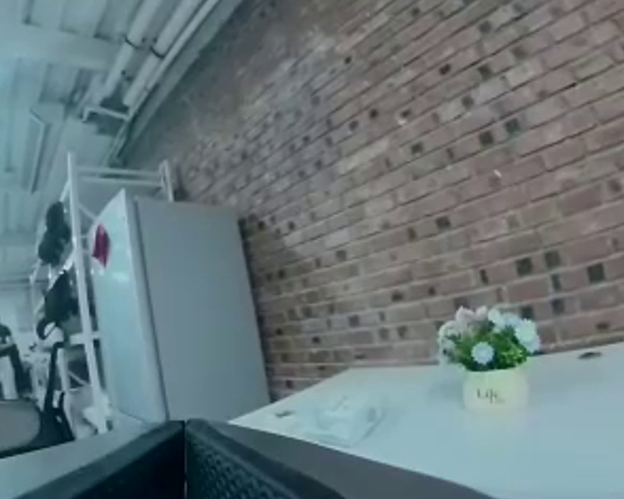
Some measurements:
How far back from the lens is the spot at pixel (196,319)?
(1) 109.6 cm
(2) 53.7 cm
1

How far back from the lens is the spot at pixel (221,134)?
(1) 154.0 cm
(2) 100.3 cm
1

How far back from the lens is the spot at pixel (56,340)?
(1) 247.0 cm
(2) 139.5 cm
2

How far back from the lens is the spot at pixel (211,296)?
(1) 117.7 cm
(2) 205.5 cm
1

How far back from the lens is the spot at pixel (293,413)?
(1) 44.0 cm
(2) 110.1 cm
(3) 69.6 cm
3

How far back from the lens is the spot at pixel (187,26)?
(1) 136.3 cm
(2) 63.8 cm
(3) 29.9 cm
1

